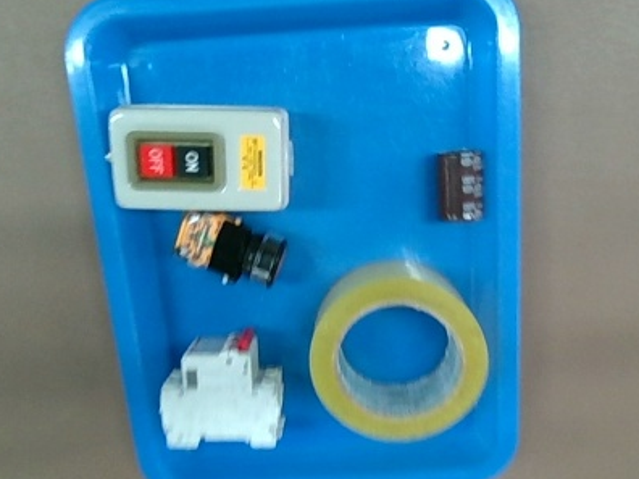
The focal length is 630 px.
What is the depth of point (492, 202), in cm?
39.3
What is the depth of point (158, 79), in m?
0.391
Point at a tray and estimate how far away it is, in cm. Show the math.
Pixel: (307, 63)
Edge pixels: (98, 254), (520, 223)
Span in the image = sqrt((520 - 98)^2 + (254 - 223)^2) = 423 px
Physical span: about 26.6 cm
Depth = focal length * physical span / span in the image = 630 * 26.6 / 423 = 39.6 cm
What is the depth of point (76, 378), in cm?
44.9
